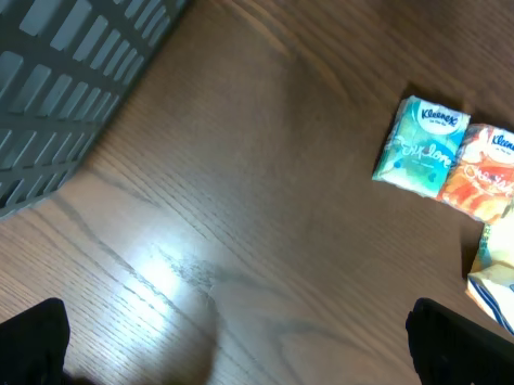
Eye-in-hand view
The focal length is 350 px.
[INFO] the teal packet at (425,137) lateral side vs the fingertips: right
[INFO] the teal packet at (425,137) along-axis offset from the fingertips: 0.208 metres
